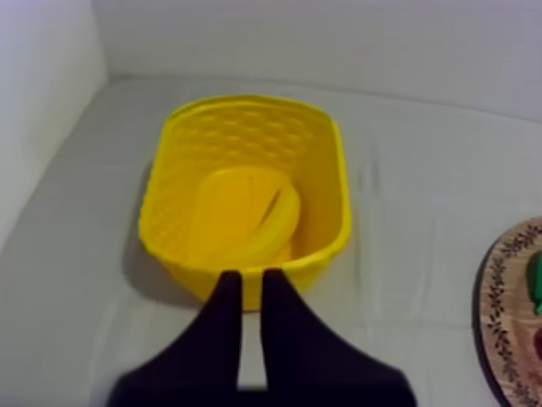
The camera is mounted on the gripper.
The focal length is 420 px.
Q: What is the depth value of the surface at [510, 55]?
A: 22.5 in
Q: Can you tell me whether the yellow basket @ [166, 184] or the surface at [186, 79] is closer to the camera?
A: The yellow basket @ [166, 184]
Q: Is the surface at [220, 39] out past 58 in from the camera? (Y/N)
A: N
